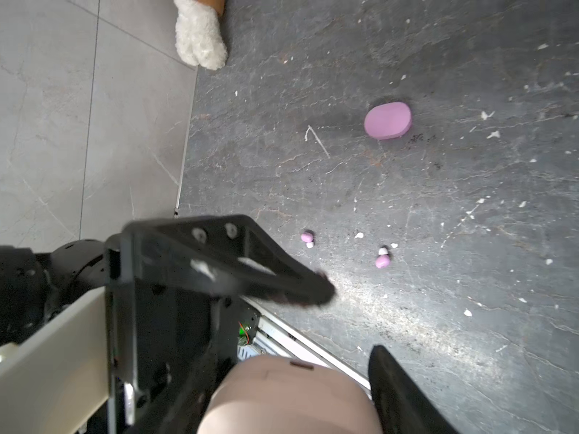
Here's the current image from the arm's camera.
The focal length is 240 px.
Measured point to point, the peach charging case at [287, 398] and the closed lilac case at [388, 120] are 33.3 centimeters apart.
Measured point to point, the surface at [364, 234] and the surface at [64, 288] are 33.3 centimeters apart.
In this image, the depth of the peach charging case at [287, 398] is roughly 7.2 centimeters.
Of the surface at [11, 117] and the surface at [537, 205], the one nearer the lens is the surface at [537, 205].
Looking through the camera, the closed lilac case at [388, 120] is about 32.3 centimeters away.
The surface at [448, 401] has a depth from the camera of 31.2 centimeters.
